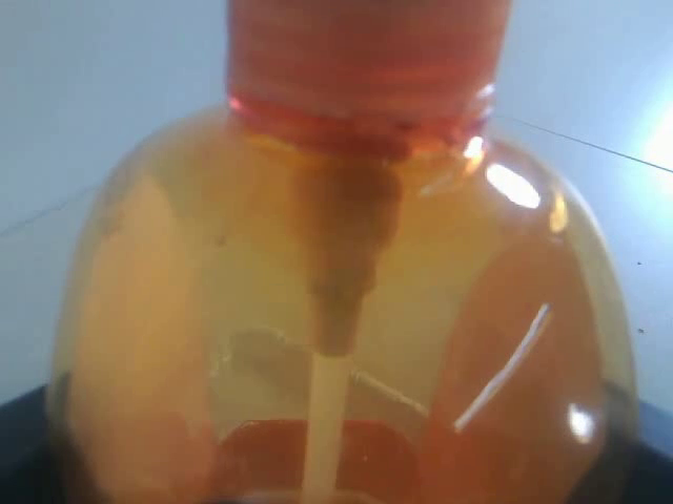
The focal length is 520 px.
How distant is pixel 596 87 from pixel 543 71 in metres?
0.064

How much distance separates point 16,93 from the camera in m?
0.380

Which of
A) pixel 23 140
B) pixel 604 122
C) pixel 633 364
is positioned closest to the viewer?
pixel 633 364

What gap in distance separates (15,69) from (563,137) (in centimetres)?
46.8

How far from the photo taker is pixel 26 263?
1.245 ft

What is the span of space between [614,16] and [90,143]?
2.414 ft

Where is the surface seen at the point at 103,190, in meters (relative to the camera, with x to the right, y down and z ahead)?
(-0.196, -0.032, 0.443)

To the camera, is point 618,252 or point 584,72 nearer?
point 618,252

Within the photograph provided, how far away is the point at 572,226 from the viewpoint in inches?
15.75

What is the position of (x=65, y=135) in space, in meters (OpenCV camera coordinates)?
(-0.217, -0.075, 0.423)

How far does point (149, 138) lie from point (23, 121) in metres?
0.110

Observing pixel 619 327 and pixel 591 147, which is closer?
pixel 619 327

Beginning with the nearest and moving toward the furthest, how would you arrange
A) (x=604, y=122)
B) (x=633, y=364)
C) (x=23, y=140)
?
1. (x=633, y=364)
2. (x=23, y=140)
3. (x=604, y=122)

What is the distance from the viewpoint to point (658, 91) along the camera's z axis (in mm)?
573

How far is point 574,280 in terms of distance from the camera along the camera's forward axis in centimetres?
35.7

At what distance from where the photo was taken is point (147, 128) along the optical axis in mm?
477

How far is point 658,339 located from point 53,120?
45.3 cm

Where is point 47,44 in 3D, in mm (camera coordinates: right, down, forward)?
(-211, -136, 385)

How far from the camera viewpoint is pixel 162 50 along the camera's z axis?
45.9cm

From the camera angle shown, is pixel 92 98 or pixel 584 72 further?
pixel 584 72

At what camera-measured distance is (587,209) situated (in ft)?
1.357

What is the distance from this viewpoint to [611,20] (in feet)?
2.460

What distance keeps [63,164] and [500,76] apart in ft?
1.553
